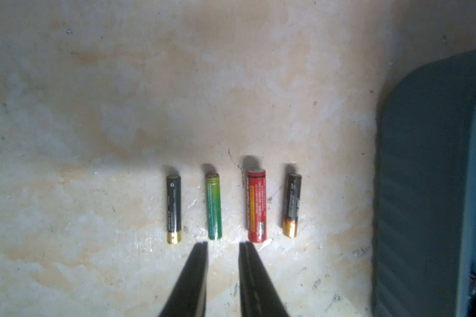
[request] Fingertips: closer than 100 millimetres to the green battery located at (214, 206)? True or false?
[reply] true
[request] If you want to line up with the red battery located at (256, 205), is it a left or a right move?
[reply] right
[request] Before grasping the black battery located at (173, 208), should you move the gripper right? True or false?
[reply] false
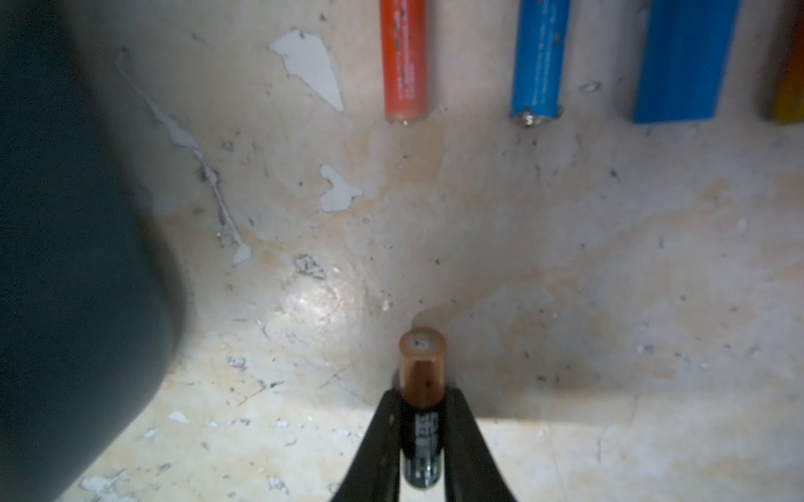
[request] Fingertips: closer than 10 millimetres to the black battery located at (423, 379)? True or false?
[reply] false
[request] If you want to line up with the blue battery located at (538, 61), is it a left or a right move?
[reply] right
